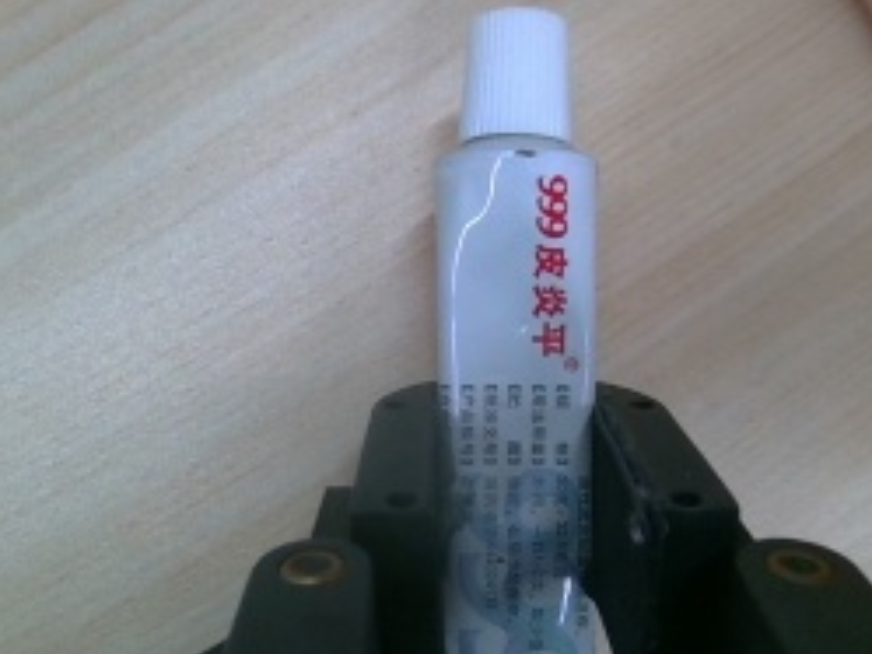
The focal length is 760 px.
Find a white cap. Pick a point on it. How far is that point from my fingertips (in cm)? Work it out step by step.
Where the fingertips would meet: pixel (506, 449), depth: about 11.4 cm
White cap: pixel (516, 68), depth: about 9.4 cm
Ahead = object depth - fingertip depth = 9.4 - 11.4 = -2.0 cm
Right of the fingertips: about 0.0 cm
Down from the fingertips: about -4.8 cm
Straight-line distance = sqrt(ahead^2 + right^2 + down^2) = sqrt((-2.0)^2 + 0.0^2 + (-4.8)^2) = 5.2 cm
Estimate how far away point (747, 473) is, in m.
0.126
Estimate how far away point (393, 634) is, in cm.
7.6
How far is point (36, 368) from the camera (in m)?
0.109
